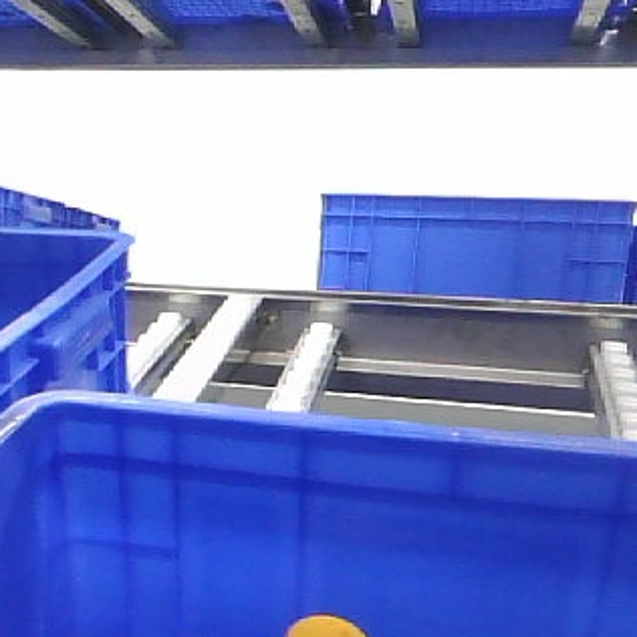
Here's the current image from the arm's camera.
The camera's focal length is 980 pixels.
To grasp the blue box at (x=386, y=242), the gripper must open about 11.1 centimeters.
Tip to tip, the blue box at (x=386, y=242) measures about 34.5 centimeters.
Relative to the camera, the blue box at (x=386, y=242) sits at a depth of 119.6 centimeters.
